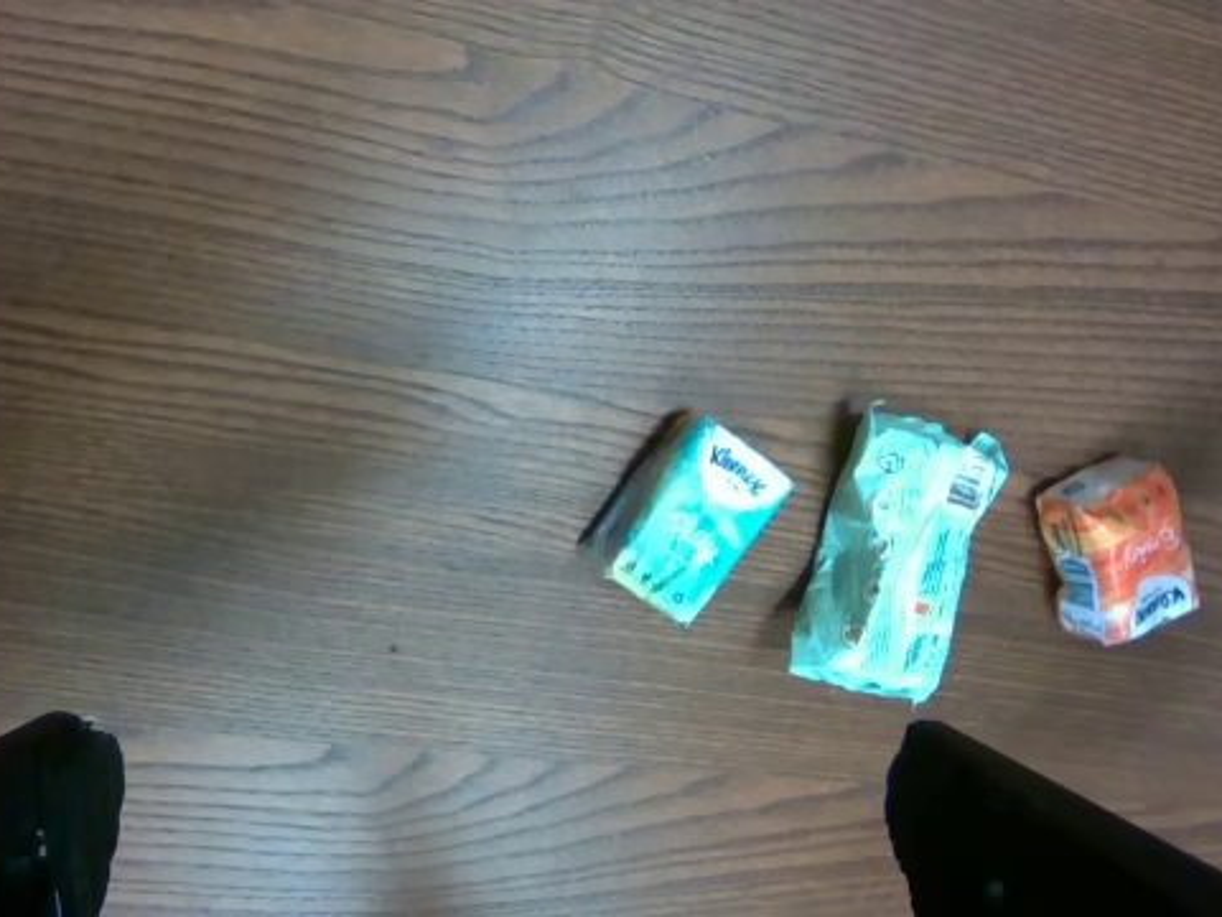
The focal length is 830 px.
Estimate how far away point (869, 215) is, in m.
0.35
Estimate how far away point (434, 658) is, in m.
0.35
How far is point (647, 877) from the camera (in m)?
0.39
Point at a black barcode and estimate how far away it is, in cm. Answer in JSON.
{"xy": [1073, 569], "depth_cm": 37.7}
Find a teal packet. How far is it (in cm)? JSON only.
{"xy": [920, 482], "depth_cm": 34.3}
